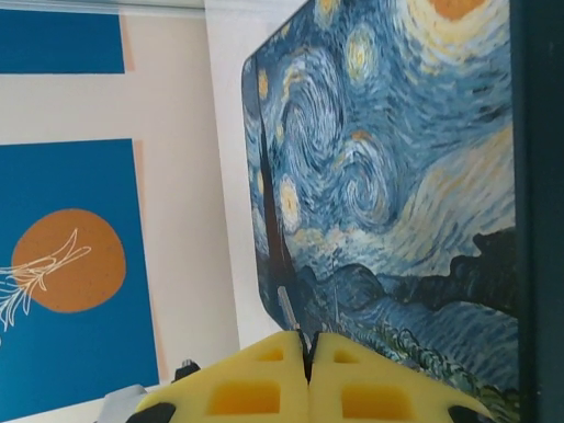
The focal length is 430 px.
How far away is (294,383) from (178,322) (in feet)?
2.342

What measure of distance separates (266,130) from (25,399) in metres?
0.693

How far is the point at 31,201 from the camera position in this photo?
0.678 m

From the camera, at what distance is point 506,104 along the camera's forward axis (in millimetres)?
69

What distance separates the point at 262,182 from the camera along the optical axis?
20.7cm

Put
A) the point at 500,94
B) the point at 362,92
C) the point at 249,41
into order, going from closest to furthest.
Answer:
the point at 500,94
the point at 362,92
the point at 249,41

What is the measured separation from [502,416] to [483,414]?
25 millimetres

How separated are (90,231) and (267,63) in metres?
0.610

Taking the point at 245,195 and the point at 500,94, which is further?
the point at 245,195

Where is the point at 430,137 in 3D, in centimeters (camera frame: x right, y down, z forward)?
(3.2, -1.6, 9.0)

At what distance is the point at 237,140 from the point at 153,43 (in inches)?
12.04

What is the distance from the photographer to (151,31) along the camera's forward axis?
2.405 ft

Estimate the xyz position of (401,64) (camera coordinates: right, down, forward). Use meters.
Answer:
(0.027, -0.034, 0.096)

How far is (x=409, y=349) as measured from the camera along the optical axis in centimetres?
10.7

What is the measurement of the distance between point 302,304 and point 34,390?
26.57 inches

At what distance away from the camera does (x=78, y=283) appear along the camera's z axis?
697 mm

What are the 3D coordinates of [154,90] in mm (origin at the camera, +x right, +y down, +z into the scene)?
(-215, -205, 734)

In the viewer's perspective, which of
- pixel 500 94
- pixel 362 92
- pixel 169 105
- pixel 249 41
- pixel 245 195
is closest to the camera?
pixel 500 94

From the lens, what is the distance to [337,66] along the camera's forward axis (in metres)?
0.124

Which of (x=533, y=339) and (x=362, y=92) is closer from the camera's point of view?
(x=533, y=339)

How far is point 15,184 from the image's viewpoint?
2.205ft

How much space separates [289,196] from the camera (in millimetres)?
176
